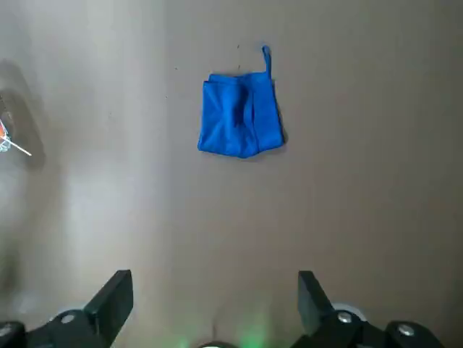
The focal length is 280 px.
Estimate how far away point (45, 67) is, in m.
0.519
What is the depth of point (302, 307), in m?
0.130
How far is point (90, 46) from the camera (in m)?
0.510
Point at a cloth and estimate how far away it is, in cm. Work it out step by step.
Pixel: (240, 123)
Edge pixels: (203, 109), (275, 98)
Size in the image = √((275 - 203)² + (109 - 98)²) = 73 px
Real size ≈ 13.8 cm
Depth = focal length × real size / size in the image = 280 × 13.8 / 73 = 52.9 cm
